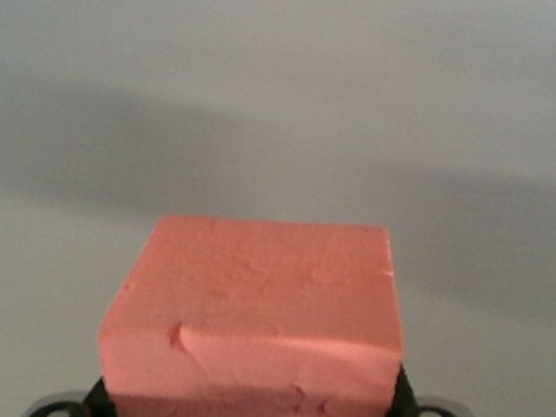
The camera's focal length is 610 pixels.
Tell me the distance from the viewpoint to point column 341, row 127. I need it in meters. Round it. Just the number.
0.29
If I'm looking through this camera, how far away is the orange block at column 252, row 344 in meters? Round it. Just the number.
0.12
please estimate depth for point column 544, row 344
I need it in meters. Round it. Just the number.
0.32
how far away is the orange block at column 252, row 344 from point column 341, row 127
I need it in meters. Round it. Just the number.
0.18
Out of point column 459, row 41 and point column 152, row 395, which one is the farther away?
point column 459, row 41
Where along the depth axis is point column 235, row 208, counting from the camera in meters? Round it. Just the number.
0.31
What is the depth value of point column 235, row 50 in meters? Round it. Just the number.
0.28
How far do you reckon point column 235, row 208 is from point column 459, row 41 in meters? Round it. Just the number.
0.14
